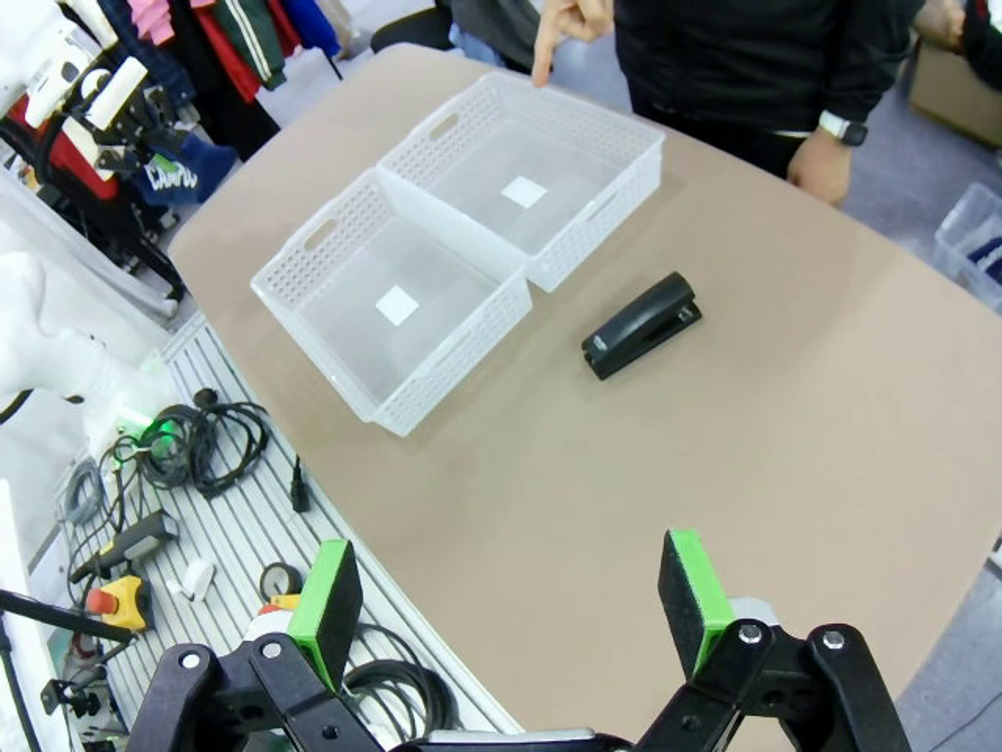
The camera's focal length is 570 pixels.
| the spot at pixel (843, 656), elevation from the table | 371 mm |
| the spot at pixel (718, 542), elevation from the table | 0 mm |
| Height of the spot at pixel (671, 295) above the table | 50 mm |
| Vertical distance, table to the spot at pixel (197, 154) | 234 mm |
